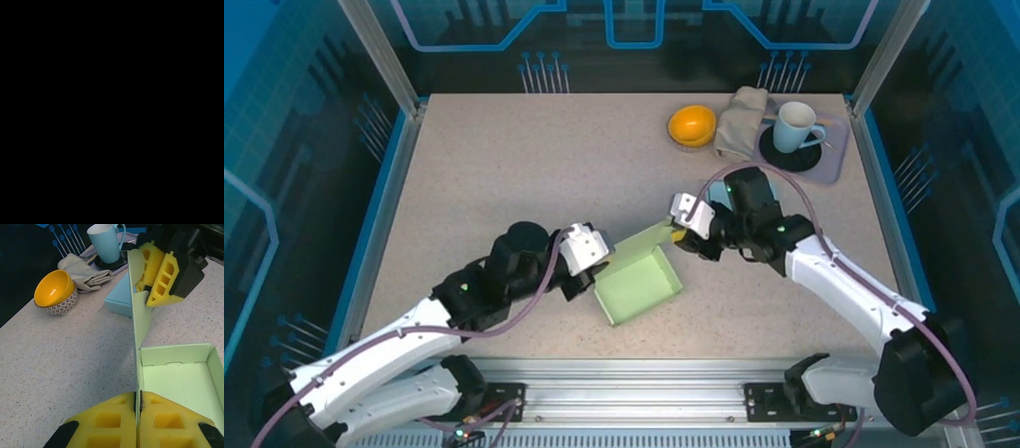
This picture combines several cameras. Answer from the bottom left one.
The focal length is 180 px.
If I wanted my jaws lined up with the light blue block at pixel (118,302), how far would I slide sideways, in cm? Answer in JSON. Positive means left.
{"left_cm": 4.7}
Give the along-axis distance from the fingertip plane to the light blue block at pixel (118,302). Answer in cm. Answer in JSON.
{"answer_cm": 33.6}
